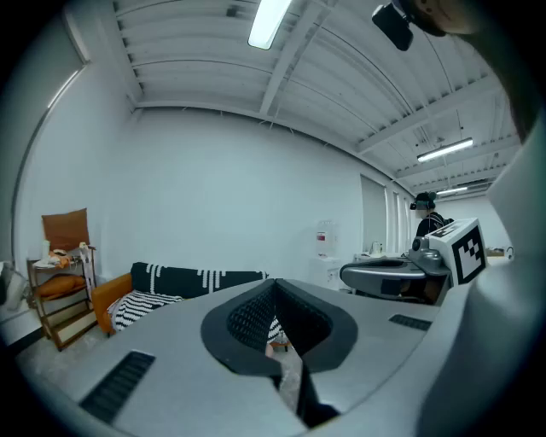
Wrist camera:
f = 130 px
**Question:** In this picture, how far from the camera is the surface at (242, 229)? Use metres. A rough figure will do.
**Answer:** 1.5

**Question:** How far is the surface at (258, 247) from me, looking through this camera? Use metres. A rough figure will do.
**Answer:** 1.6

**Question:** If I'm looking through this camera, how far away is the surface at (363, 173)? Use metres. A rough figure will do.
**Answer:** 2.5

**Question:** Q: distance between the surface at (202, 259) and the surface at (242, 229)? Use metres. A rough figure will do.
**Answer:** 0.6

**Question:** Under 3 meters from the camera, the surface at (202, 259)? (Y/N)
**Answer:** Y

